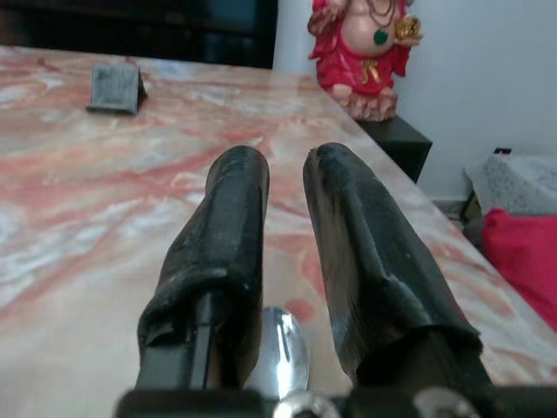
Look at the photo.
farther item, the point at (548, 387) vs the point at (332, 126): The point at (332, 126)
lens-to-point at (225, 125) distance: 47.3 centimetres
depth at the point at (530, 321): 25.3 centimetres
